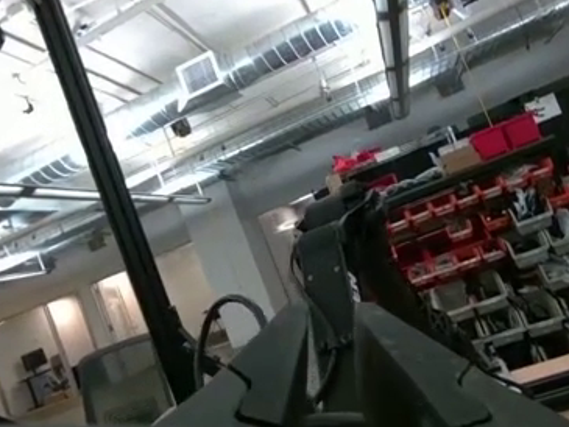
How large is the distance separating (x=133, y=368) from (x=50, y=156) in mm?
2123

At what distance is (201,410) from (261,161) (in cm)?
511.7

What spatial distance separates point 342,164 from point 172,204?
2103mm

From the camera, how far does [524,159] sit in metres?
2.074

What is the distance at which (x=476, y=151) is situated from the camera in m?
2.163

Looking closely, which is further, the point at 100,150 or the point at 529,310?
the point at 529,310

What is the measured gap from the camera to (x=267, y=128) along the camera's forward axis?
492.3cm

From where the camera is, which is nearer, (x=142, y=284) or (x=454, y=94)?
(x=142, y=284)

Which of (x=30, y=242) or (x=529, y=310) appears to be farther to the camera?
(x=30, y=242)

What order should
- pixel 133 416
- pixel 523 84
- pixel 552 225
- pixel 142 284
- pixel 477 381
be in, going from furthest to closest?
pixel 523 84, pixel 133 416, pixel 552 225, pixel 142 284, pixel 477 381

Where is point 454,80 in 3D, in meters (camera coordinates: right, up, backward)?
(1.566, 1.227, -4.729)

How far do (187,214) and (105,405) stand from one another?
2.854 m

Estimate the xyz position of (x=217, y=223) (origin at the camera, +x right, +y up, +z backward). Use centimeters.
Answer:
(-68.7, -10.8, -514.5)

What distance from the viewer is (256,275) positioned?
5.054 metres

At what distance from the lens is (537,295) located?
2.105 m

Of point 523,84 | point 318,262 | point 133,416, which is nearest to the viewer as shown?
point 318,262

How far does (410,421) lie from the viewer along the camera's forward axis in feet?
0.236

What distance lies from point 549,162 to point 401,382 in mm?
2240

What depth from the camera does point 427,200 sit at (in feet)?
7.389

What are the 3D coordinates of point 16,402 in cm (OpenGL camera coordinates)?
(-251.8, -177.7, -458.8)

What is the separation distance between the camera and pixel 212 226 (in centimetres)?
514.0

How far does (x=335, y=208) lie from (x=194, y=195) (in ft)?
15.750

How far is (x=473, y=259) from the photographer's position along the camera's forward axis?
2203 millimetres
